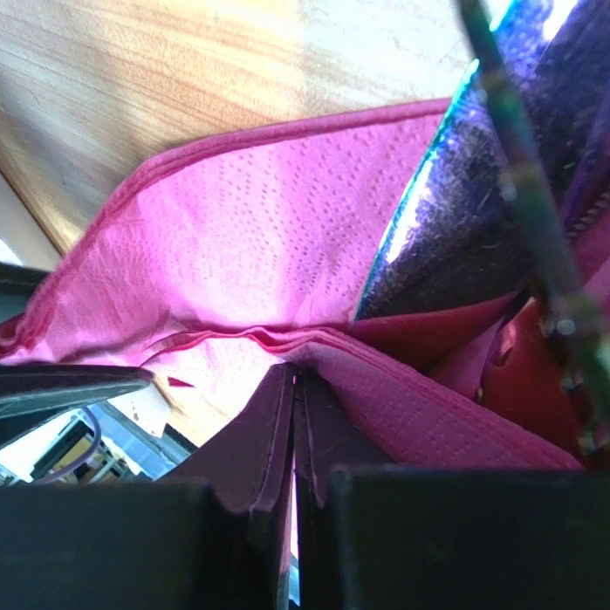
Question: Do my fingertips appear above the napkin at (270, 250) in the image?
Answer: no

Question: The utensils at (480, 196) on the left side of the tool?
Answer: no

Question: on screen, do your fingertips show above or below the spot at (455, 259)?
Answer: below

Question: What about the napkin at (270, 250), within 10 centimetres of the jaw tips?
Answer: yes

